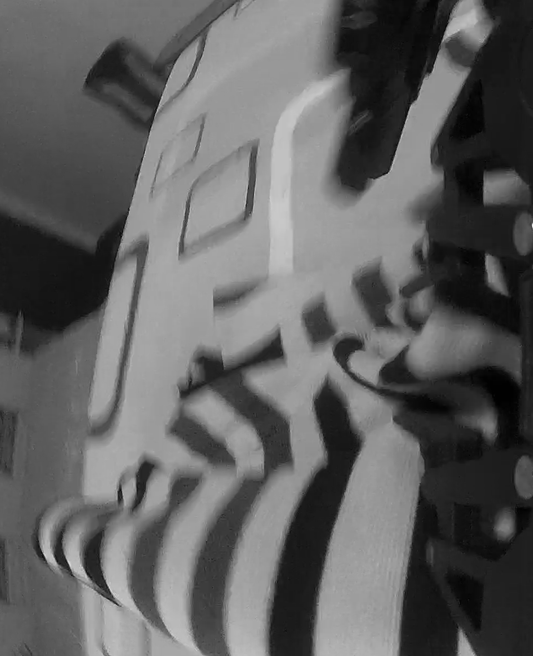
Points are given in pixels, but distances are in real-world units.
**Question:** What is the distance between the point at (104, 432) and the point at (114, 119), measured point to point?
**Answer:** 7.7 feet

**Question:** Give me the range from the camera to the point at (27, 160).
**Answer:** 7.9 feet

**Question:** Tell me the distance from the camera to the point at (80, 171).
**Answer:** 8.4 feet

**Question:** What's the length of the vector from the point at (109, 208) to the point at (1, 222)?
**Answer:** 2.9 feet

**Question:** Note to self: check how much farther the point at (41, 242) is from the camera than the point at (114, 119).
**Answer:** 2.3 feet

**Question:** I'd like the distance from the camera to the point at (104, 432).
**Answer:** 1.5 feet

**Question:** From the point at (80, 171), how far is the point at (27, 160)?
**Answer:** 1.4 feet

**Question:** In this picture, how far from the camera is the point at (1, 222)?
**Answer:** 8.8 feet

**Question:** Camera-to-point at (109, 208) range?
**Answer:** 9.7 feet

